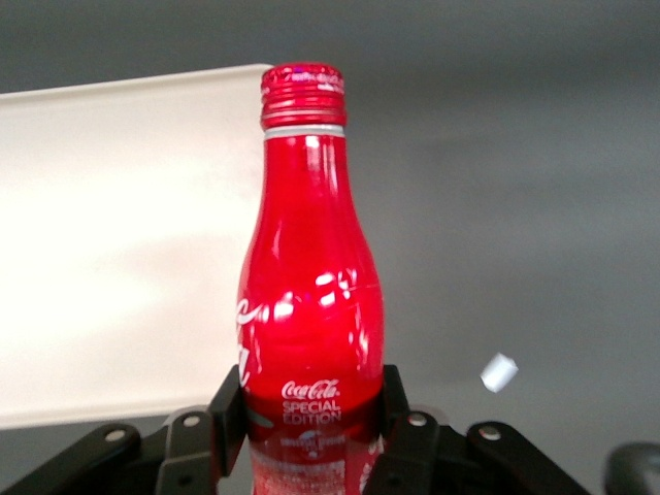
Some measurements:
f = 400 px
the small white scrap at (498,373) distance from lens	346 millimetres.
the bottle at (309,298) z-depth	117 millimetres.
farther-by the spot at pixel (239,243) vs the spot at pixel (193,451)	229 millimetres.
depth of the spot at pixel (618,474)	368 millimetres.
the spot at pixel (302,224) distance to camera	120 millimetres.
